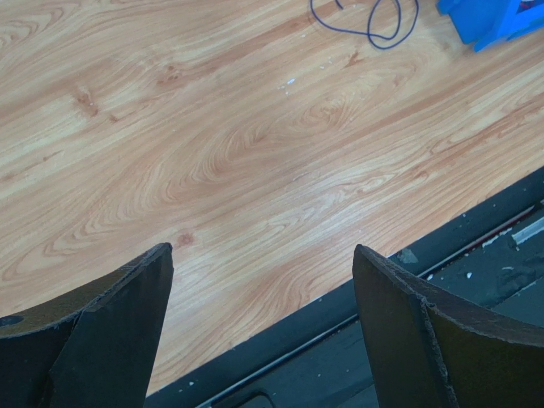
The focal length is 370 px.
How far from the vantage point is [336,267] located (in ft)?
1.24

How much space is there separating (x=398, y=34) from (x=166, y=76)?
0.26 meters

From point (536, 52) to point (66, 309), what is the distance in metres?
0.54

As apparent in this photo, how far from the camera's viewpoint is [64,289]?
0.35 meters

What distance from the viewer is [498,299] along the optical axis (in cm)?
39.1

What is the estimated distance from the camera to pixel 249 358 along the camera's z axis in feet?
1.19

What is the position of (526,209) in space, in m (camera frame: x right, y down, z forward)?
(0.288, 0.007, 0.418)

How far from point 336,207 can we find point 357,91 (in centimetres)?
12.9

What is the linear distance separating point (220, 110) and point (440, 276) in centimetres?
29.0

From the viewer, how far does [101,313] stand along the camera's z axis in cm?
8.2

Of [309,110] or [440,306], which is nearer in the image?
[440,306]

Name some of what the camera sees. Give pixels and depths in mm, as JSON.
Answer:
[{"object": "black rail", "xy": [493, 221], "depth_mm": 410}]

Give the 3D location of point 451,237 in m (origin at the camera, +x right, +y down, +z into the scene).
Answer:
(0.196, 0.036, 0.402)

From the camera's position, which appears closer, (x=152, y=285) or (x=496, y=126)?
(x=152, y=285)

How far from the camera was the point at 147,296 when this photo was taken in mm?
114

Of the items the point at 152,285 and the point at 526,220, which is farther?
the point at 526,220

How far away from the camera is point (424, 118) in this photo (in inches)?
15.98

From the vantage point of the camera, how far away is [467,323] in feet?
0.24
